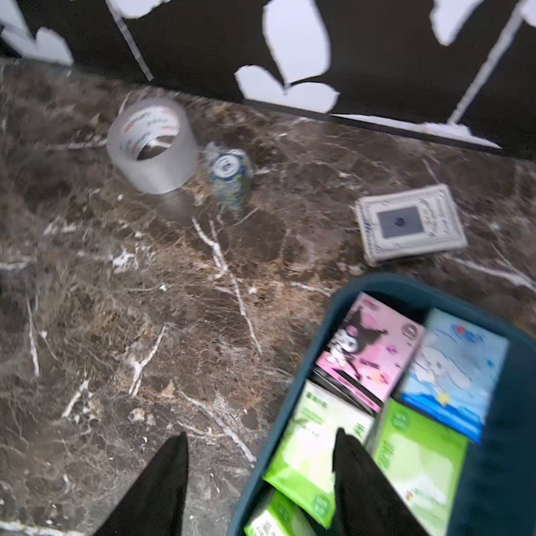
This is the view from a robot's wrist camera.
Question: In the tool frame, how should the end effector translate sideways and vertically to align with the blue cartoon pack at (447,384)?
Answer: right by 13.3cm, down by 7.2cm

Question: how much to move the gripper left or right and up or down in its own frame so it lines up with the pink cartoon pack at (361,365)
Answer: right by 7.6cm, down by 6.9cm

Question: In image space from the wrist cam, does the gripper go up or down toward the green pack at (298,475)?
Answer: down

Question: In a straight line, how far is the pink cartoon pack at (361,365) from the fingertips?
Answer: roughly 15.2cm

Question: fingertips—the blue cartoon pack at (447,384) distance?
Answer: roughly 18.0cm

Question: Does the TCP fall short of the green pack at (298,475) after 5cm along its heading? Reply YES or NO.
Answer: YES

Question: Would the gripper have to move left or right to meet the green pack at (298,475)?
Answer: right

